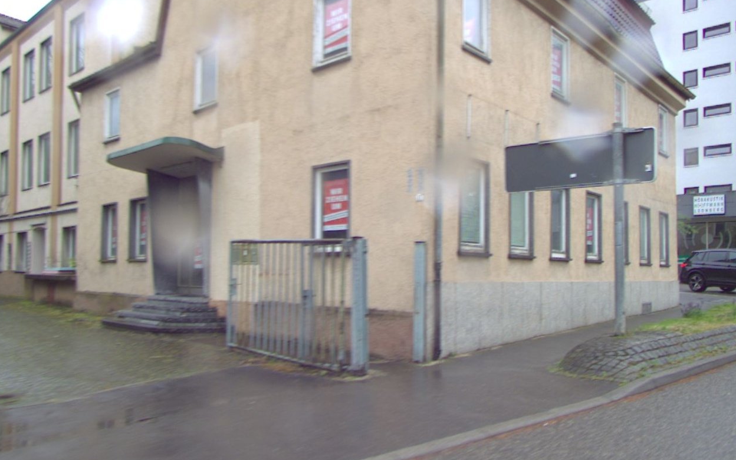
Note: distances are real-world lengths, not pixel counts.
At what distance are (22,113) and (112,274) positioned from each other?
13.4 meters

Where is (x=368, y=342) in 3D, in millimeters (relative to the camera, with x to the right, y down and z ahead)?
(6, 1420, 7621)

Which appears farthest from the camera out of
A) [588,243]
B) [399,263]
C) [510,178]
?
[588,243]

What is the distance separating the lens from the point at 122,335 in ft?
36.8

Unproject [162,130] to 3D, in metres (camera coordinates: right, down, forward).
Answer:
(-4.98, -2.32, 14.02)

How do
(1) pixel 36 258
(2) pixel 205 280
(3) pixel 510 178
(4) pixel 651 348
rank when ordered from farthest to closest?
(1) pixel 36 258 → (2) pixel 205 280 → (3) pixel 510 178 → (4) pixel 651 348

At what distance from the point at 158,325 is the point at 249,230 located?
255 cm

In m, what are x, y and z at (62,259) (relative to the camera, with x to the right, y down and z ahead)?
(-11.08, 1.04, 20.66)

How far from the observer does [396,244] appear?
9097 mm

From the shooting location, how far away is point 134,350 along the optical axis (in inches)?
370

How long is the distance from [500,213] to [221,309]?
5.77 m

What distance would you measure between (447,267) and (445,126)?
205 cm

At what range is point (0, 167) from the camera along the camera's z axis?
26.3 metres

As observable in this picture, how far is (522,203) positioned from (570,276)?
231cm

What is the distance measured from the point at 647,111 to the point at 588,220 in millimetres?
5186

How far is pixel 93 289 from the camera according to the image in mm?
16006

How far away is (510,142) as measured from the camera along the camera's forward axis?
9.88 metres

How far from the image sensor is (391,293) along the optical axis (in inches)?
359

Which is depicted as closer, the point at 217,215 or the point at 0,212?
the point at 217,215

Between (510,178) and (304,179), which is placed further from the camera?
(304,179)

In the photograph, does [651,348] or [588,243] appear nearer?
[651,348]

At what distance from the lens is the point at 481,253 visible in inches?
382

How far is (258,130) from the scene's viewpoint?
11441 mm
